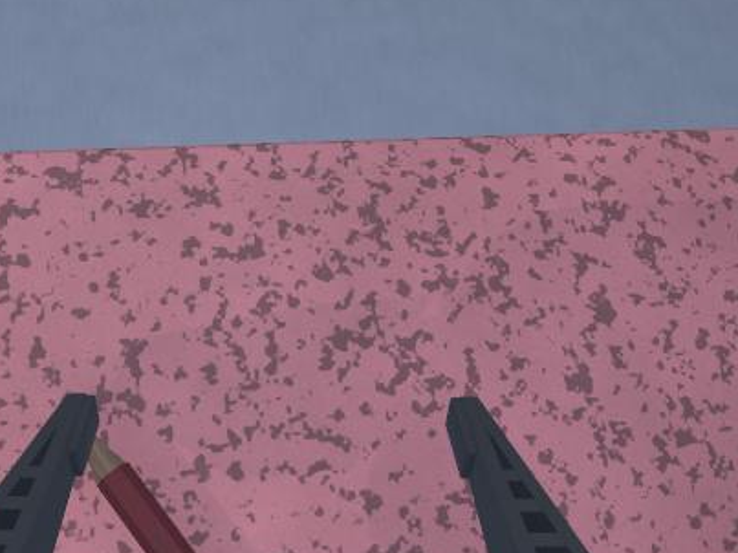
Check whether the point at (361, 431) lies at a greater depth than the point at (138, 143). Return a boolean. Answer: False
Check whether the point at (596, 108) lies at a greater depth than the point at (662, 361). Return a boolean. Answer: True
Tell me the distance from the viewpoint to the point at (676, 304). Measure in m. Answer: 0.182
